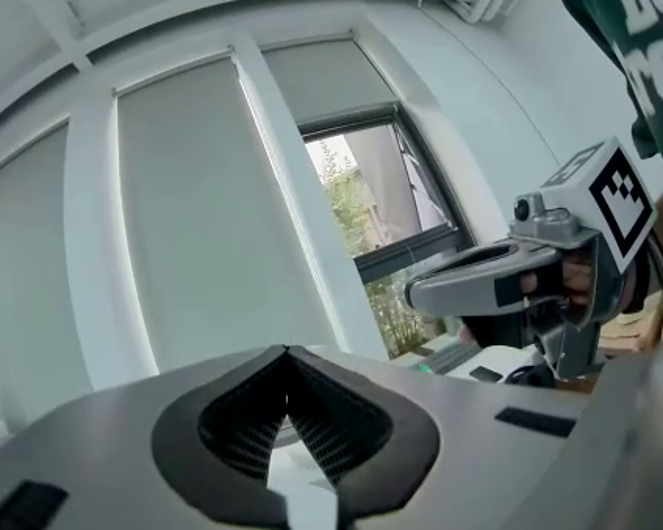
is the spot at (215, 164) more distant from the lens than the spot at (394, 275)
Return a boolean. Answer: False
what is distance between the spot at (215, 164) and the spot at (413, 208) Answer: 1.113 metres.
Give me the depth of the spot at (307, 160). Answer: 0.816 metres.
dist the spot at (394, 275) to the spot at (208, 77)? Answer: 1.503 metres.
Give an estimate of the distance between the spot at (424, 39) and the spot at (132, 335). Answer: 2.189 metres.
How far does the camera sit from the spot at (208, 77)? Answer: 0.941 metres.
